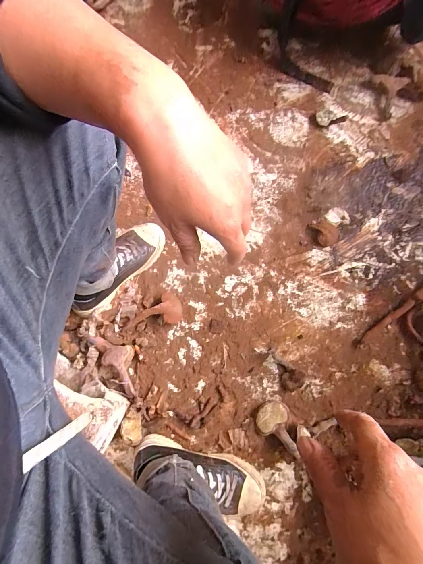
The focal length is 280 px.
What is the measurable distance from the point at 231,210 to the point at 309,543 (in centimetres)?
60.2

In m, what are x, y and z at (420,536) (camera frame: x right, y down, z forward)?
(0.097, 0.118, 0.131)

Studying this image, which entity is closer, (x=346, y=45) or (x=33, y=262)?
(x=33, y=262)

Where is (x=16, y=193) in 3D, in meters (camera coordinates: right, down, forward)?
(-0.170, -0.078, 0.248)

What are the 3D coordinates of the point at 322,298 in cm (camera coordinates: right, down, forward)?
(22.6, 3.4, 58.0)

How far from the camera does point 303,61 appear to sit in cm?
69.5

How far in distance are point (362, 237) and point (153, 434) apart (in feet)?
1.891

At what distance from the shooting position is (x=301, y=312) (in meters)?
0.575

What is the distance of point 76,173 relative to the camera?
26.2cm

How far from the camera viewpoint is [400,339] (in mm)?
555

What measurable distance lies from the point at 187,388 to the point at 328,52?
836 millimetres

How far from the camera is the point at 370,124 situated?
2.153ft

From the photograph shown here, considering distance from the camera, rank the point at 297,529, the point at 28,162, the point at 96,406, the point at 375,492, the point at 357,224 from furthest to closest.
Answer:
the point at 357,224, the point at 297,529, the point at 96,406, the point at 28,162, the point at 375,492

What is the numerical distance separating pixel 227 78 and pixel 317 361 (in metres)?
0.704

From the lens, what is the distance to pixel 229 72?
70.6 centimetres

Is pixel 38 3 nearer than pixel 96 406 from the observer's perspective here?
Yes

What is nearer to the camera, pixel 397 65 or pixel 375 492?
pixel 375 492

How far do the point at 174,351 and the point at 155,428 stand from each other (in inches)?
5.53

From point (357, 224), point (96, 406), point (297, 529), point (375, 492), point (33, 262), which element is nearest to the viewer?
point (375, 492)

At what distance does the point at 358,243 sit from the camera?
1.961 feet

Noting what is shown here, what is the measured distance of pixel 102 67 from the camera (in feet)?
0.499

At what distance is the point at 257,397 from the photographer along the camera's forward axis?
543 millimetres

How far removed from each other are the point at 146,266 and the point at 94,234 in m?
0.259
